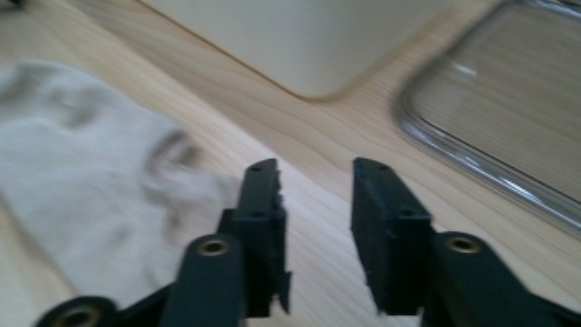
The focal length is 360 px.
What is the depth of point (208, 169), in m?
0.19
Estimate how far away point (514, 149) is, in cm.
19.6
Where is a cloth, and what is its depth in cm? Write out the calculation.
Location: (83, 156)
Edges: (28, 233), (146, 111)
Size in the image = √((146 − 28)² + (233 − 111)²) = 170 px
Real size ≈ 9.1 cm
Distance from the camera = focal length × real size ÷ size in the image = 360 × 9.1 ÷ 170 = 19.3 cm
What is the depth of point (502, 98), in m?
0.22
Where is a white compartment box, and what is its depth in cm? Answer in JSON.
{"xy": [307, 20], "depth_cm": 17.9}
